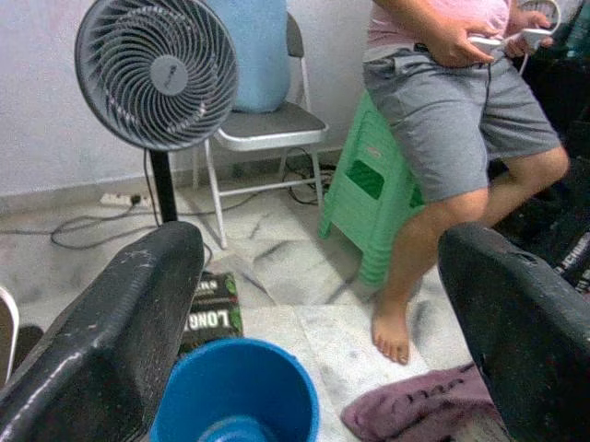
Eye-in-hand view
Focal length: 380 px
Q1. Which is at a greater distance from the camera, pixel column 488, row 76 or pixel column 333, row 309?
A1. pixel column 333, row 309

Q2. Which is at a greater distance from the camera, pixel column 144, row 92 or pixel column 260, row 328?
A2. pixel column 260, row 328

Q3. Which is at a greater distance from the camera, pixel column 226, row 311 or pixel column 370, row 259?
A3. pixel column 370, row 259

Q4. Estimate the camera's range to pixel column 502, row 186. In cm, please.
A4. 107.0 centimeters

